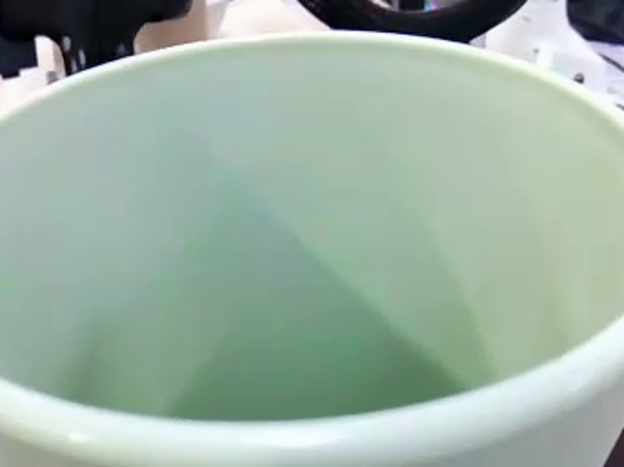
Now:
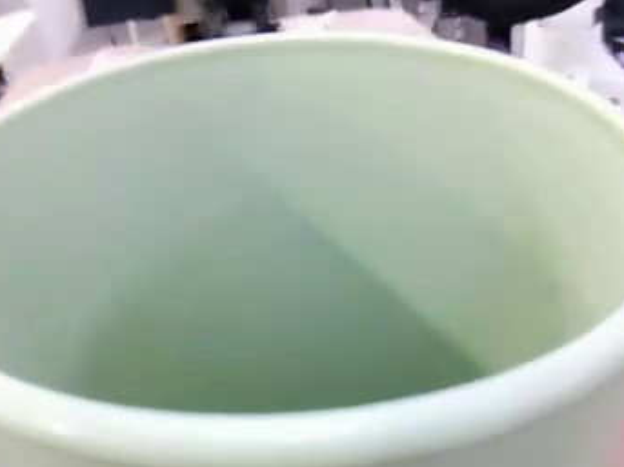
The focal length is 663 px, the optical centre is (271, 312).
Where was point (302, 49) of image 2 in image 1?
moved
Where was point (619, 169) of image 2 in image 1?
on the gripper
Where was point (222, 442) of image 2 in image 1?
on the gripper
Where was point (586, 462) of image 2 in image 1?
on the gripper
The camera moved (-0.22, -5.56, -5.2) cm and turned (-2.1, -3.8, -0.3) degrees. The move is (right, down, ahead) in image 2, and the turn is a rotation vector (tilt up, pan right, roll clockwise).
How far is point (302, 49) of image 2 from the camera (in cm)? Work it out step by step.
Same point in image 1: it moved, so can't triangulate
Estimated depth ≈ 10.7 cm
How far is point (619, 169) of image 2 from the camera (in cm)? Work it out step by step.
Same point in image 1: it moves with the camera, so can't triangulate
Estimated depth ≈ 7.6 cm
